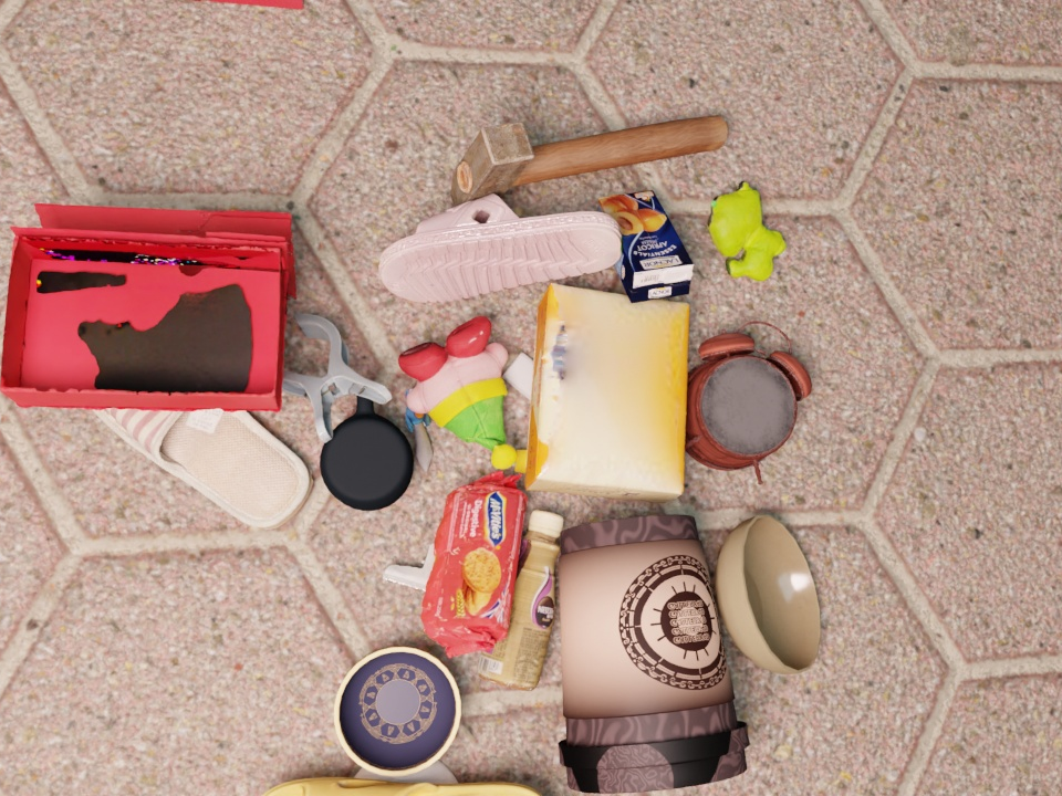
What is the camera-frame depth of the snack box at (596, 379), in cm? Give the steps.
Edge pixels: (603, 290), (603, 497)
Physical size across the line of sight ≈ 20.0 cm
Size in pixels = 497 - 290 = 207 px
Focal length ≈ 1020 px
Depth = focal length × physical size / size in pixels = 1020 × 20.0 / 207 = 98.6 cm
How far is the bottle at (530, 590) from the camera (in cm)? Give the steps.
Edge pixels: (561, 516), (504, 686)
Physical size across the line of sight ≈ 17.1 cm
Size in pixels = √((561 - 504)² + (686 - 516)²) = 179 px
Depth = focal length × physical size / size in pixels = 1020 × 17.1 / 179 = 97.4 cm
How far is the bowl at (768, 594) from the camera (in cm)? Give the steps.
Edge pixels: (752, 516), (794, 674)
Physical size across the line of sight ≈ 15.7 cm
Size in pixels = √((794 - 752)² + (674 - 516)²) = 163 px
Depth = focal length × physical size / size in pixels = 1020 × 15.7 / 163 = 98.2 cm
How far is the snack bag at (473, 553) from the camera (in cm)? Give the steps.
Edge pixels: (491, 473), (463, 655)
Physical size across the line of sight ≈ 17.0 cm
Size in pixels = √((491 - 463)² + (655 - 473)²) = 184 px
Depth = focal length × physical size / size in pixels = 1020 × 17.0 / 184 = 94.2 cm
